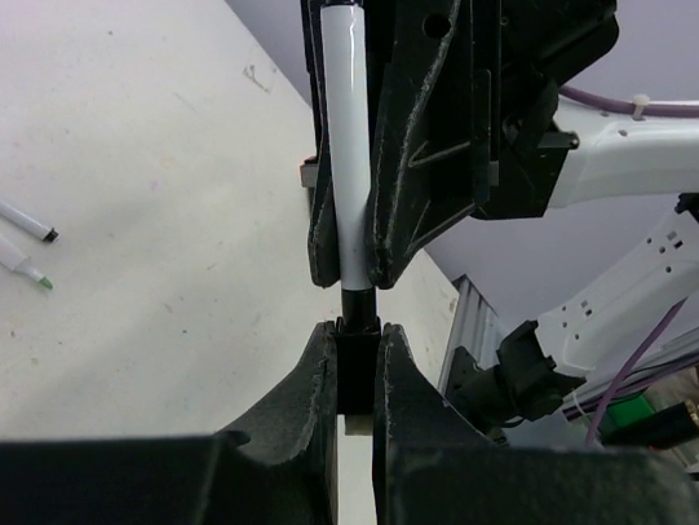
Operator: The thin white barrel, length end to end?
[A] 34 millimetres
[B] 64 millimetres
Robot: [B] 64 millimetres
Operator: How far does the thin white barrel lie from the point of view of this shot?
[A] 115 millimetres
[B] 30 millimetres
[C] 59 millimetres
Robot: [A] 115 millimetres
